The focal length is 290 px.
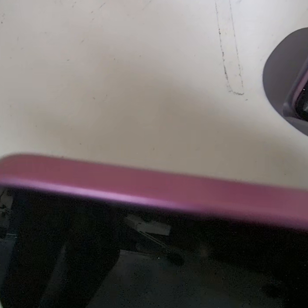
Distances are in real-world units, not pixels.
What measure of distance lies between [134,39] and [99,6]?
0.144ft

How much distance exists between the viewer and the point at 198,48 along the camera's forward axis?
9.01 inches

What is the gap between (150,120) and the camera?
218 millimetres

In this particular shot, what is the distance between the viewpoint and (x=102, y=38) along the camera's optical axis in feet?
0.769

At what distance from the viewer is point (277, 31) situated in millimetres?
230

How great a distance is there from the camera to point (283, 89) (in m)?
0.218

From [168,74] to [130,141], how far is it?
5.7cm

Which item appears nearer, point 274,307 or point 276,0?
point 274,307

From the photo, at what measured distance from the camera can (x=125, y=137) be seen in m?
0.216

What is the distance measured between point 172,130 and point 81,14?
12.2cm

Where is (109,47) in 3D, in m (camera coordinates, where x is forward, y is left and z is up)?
(0.232, 0.035, 0.081)

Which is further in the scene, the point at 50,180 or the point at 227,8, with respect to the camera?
the point at 227,8

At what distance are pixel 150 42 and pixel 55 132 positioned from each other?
10.0cm

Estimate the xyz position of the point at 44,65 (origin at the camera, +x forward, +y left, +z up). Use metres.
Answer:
(0.231, 0.087, 0.067)

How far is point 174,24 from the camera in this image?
235 millimetres

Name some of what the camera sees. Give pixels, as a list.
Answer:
- purple phone (179, 269)

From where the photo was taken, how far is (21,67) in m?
0.232
